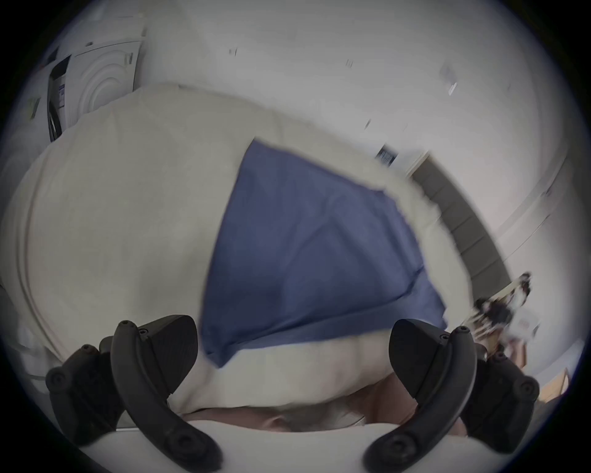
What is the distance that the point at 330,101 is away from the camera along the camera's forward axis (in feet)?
2.825

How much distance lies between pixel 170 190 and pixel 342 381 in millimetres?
424

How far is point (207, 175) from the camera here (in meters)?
0.303

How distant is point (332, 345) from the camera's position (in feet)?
0.756

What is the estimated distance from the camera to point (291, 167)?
0.442 metres

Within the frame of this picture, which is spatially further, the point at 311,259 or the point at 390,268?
the point at 390,268

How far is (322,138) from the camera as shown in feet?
2.524

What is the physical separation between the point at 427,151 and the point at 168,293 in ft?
5.915

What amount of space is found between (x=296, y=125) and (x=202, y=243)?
2.468ft

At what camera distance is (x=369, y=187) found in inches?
24.79

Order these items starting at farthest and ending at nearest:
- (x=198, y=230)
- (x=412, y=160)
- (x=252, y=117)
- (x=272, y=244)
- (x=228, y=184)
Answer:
(x=412, y=160) > (x=252, y=117) > (x=228, y=184) > (x=272, y=244) > (x=198, y=230)

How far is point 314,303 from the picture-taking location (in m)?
0.255

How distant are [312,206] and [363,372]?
1.132ft

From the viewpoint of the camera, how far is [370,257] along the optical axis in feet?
1.237

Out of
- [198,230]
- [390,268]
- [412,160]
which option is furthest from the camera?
[412,160]

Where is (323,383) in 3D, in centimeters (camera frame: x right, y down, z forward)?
(3.9, 21.0, 19.2)

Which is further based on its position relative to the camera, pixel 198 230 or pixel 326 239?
pixel 326 239

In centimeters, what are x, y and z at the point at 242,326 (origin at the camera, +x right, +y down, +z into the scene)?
(-6.7, 11.2, 19.3)

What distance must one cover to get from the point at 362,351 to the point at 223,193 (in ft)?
1.230

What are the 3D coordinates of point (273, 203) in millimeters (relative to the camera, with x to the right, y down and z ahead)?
(-44, -67, 334)

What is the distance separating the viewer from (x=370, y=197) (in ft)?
1.839

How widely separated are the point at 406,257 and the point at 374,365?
33.6 centimetres
